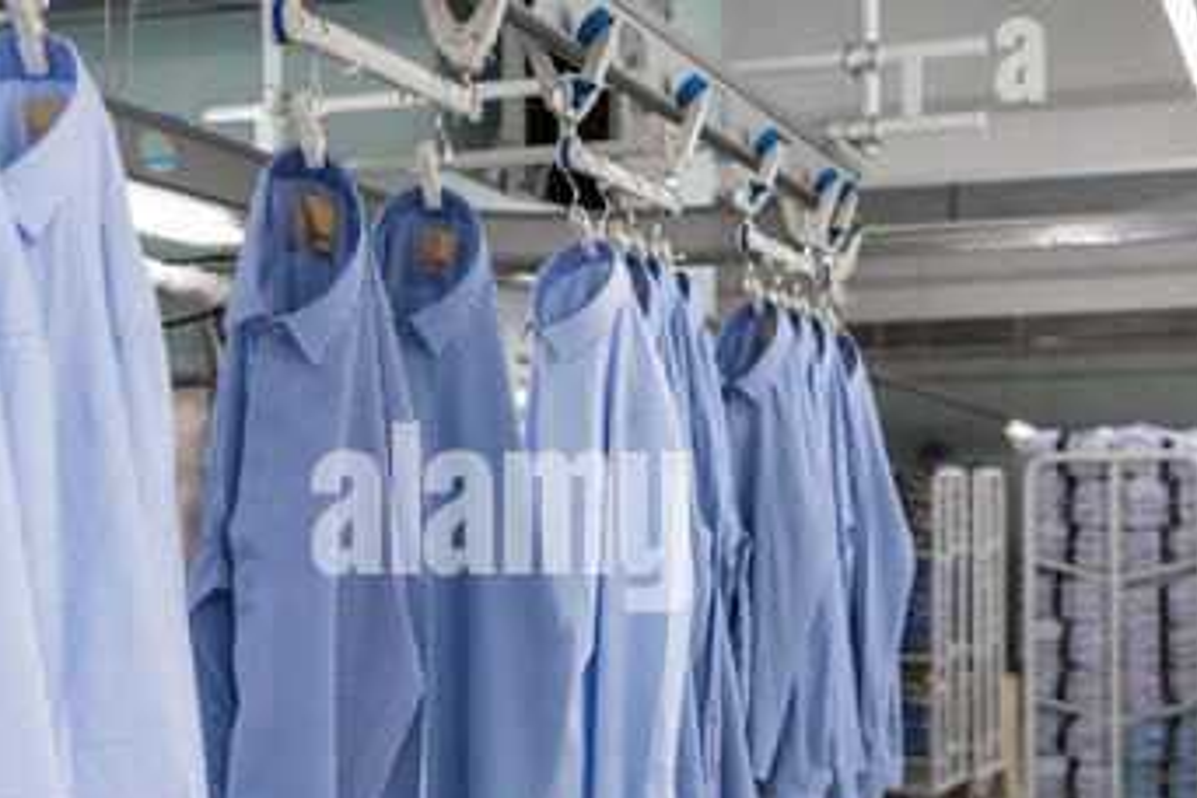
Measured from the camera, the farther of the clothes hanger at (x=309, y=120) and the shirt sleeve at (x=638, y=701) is the shirt sleeve.
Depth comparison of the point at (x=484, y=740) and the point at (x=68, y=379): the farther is the point at (x=484, y=740).
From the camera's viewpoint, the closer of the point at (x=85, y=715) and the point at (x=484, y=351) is the point at (x=85, y=715).
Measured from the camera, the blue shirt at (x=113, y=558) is 6.1 feet away.
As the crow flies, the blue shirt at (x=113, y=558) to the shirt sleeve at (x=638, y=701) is 3.1 feet.
